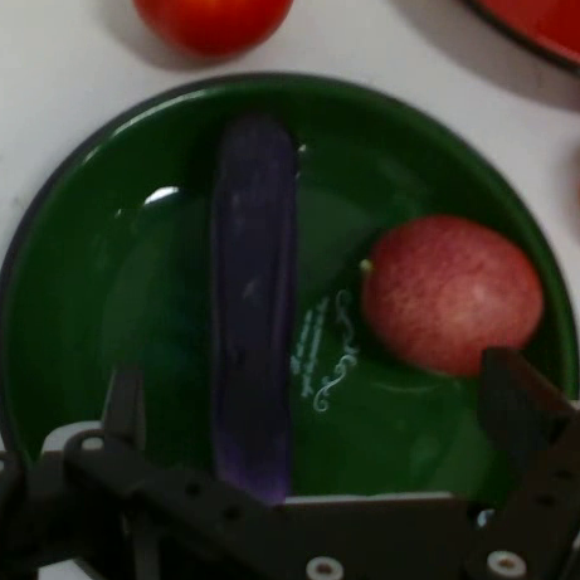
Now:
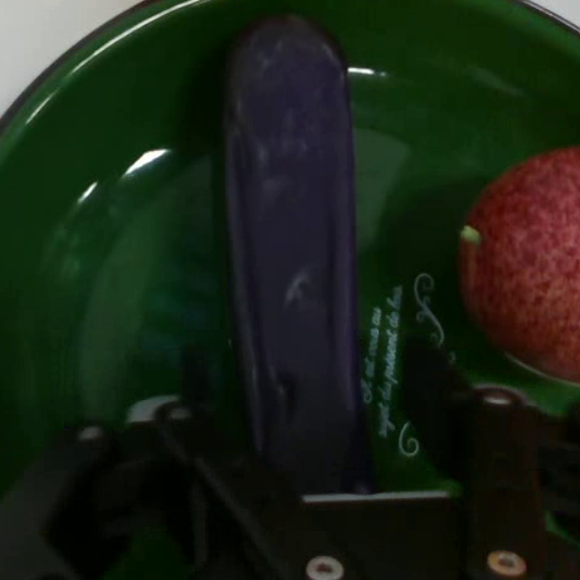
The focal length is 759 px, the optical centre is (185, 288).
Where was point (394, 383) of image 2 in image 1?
[315, 361]
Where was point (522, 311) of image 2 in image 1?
[392, 316]
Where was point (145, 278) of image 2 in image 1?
[151, 275]
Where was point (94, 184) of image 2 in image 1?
[122, 209]
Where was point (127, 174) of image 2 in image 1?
[145, 204]
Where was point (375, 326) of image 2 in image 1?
[307, 322]
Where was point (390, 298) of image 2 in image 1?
[319, 305]
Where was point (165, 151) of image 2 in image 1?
[173, 189]
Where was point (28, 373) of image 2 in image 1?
[66, 330]
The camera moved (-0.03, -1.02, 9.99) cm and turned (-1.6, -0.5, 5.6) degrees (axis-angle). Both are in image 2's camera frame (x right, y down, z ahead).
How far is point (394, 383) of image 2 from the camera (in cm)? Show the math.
Same point in image 1: (315, 361)
Lens distortion: small
Without the rotation = (315, 361) rotated by (1.6, 0.5, -5.6) degrees = (327, 326)
Disparity in x = 327 - 394 = -67 px
Pixels from centre = 327 - 185 = 142 px
Depth = (focal length × move right - pixels from centre × move ahead) / disparity = (759 × (-0.03) - 142 × 9.99) / (-67) = (-22.77 - 1418.58) / (-67) = -1441.35 / (-67) = 21.5 cm
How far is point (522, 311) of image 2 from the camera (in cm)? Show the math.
Same point in image 1: (392, 316)
Lens distortion: small
Without the rotation = (392, 316) rotated by (1.6, 0.5, -5.6) degrees = (400, 274)
Disparity in x = 400 - 522 = -122 px
Pixels from centre = 400 - 185 = 215 px
Depth = (focal length × move right - pixels from centre × move ahead) / disparity = (759 × (-0.03) - 215 × 9.99) / (-122) = (-22.77 - 2147.85) / (-122) = -2170.62 / (-122) = 17.8 cm
